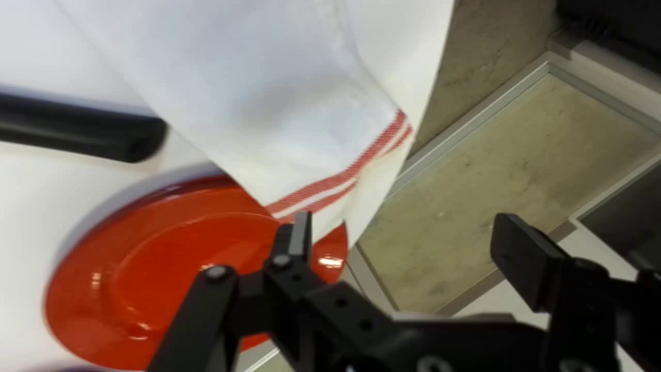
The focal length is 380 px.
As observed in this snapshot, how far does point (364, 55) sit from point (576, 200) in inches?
97.59

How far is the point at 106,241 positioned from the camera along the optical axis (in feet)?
0.866

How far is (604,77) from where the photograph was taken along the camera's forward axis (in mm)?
1430

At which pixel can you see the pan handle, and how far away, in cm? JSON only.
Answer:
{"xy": [83, 126], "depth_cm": 20.1}

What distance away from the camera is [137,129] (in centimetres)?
21.7

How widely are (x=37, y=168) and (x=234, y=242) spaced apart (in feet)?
0.490

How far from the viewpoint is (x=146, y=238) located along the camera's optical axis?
28.0cm

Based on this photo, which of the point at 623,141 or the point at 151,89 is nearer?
the point at 151,89

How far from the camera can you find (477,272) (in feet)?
8.945

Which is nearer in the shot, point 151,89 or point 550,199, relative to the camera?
point 151,89

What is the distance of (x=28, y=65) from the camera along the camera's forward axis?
7.60 inches

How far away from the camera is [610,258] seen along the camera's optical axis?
209.9 centimetres

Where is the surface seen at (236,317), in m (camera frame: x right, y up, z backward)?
(-0.027, -0.038, -0.110)

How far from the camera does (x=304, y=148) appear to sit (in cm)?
27.1

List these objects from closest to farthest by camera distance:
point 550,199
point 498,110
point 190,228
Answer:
1. point 190,228
2. point 498,110
3. point 550,199

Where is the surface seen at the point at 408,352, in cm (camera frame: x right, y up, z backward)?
(1.5, -3.3, -7.5)

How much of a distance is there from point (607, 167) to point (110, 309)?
2471 millimetres

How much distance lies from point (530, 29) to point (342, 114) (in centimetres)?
142.3
